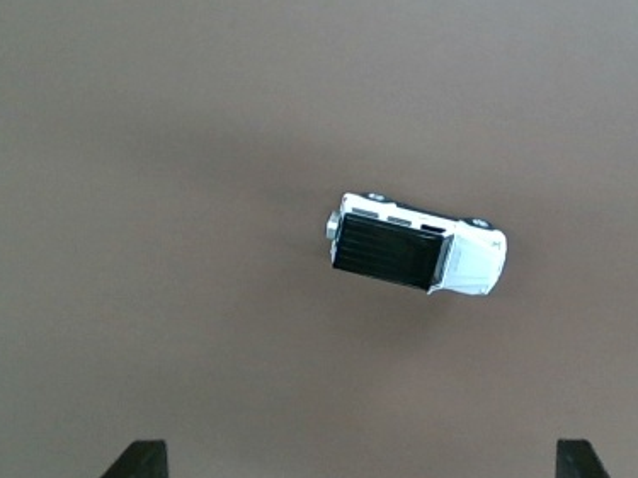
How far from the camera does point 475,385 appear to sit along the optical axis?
0.527 metres

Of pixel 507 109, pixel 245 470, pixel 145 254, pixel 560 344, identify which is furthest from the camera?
pixel 245 470

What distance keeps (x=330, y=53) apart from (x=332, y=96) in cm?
3.1

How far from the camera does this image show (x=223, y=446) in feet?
1.891

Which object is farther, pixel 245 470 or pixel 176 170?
pixel 245 470

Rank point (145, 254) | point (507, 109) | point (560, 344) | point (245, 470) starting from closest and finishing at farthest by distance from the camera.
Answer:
point (507, 109)
point (560, 344)
point (145, 254)
point (245, 470)

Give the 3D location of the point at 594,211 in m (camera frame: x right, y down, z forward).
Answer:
(0.207, -0.020, 0.474)

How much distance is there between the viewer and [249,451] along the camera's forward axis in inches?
22.61

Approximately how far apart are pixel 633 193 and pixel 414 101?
0.178 meters

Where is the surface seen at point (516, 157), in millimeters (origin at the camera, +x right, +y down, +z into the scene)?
(146, -61, 473)

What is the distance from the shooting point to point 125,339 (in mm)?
563

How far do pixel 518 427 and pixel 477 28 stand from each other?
31.9 centimetres

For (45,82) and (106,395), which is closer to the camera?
(45,82)

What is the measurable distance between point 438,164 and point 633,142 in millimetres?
145

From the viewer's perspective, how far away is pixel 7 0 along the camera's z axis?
1.646 feet

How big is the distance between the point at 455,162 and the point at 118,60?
0.260 metres

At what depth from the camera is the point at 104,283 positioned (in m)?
0.552

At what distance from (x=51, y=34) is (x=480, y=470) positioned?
0.478m

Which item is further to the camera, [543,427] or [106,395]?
[106,395]

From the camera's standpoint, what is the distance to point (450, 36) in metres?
0.457

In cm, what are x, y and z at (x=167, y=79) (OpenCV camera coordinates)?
(-11.0, -11.9, 49.9)

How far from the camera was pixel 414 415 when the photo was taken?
542mm

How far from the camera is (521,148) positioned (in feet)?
1.544
